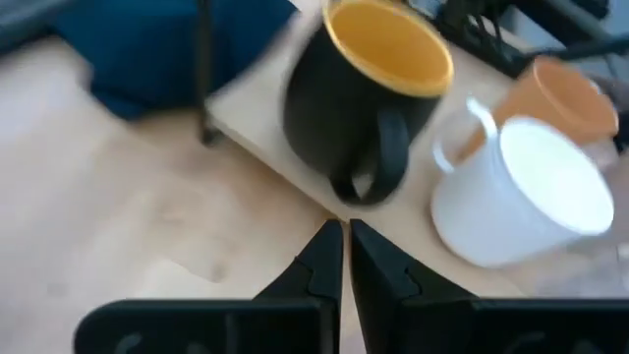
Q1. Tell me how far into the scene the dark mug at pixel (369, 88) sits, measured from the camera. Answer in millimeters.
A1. 174 mm.

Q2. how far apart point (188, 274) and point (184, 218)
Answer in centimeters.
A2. 4.5 cm.

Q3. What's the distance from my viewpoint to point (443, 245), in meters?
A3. 0.264 m.

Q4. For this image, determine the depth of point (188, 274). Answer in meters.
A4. 0.232 m.

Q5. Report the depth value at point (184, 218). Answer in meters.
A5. 0.252 m.

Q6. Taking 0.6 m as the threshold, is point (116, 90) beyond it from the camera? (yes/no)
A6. No.

